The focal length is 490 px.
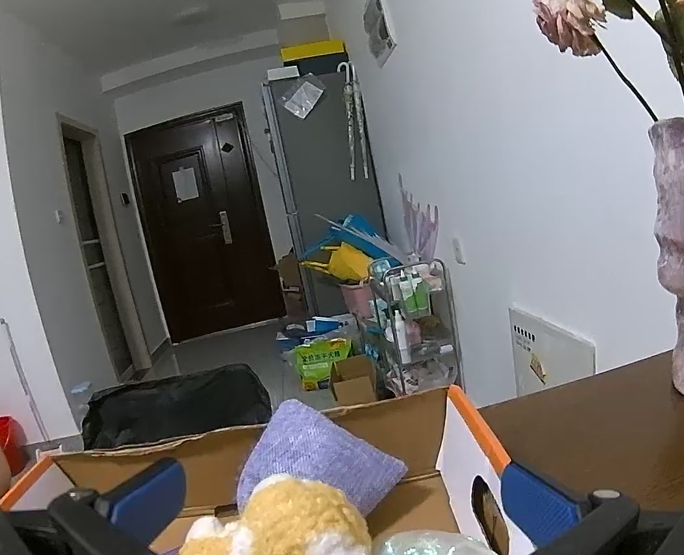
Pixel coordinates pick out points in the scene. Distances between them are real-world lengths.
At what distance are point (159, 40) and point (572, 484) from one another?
4.23 meters

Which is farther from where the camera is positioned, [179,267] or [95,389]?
[179,267]

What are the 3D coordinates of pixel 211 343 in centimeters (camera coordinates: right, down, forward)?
(-115.6, 56.7, 418.5)

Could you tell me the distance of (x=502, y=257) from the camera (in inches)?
51.95

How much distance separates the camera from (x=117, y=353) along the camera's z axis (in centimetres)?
333.2

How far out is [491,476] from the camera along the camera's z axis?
0.22 m

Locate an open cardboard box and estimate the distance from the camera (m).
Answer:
(410, 430), 0.319 m

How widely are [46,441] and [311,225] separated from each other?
6.438 feet

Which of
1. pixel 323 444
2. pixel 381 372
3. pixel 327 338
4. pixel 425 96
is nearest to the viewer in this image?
pixel 323 444

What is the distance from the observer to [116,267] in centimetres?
357.6

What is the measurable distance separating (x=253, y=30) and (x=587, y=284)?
389.3 centimetres

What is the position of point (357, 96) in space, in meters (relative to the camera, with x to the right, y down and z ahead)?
(0.090, -1.058, 2.690)

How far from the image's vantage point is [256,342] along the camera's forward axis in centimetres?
391.2

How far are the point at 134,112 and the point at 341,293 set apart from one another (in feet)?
9.59

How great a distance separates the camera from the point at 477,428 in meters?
0.25

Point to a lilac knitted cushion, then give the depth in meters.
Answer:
(318,456), 0.277 meters

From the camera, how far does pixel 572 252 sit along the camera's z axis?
37.30 inches

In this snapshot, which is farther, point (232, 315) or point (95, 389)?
point (232, 315)

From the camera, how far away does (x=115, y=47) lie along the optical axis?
3.32 meters
